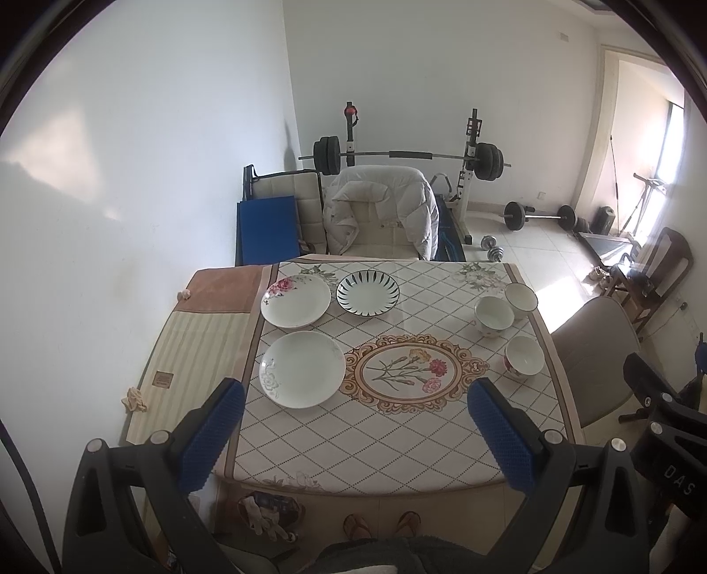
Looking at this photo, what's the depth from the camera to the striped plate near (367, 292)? 80.2 centimeters.
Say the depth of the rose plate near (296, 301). 79.3 centimeters.
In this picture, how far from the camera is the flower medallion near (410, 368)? 62.5 centimeters.
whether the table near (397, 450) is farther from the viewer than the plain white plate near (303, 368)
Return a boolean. False
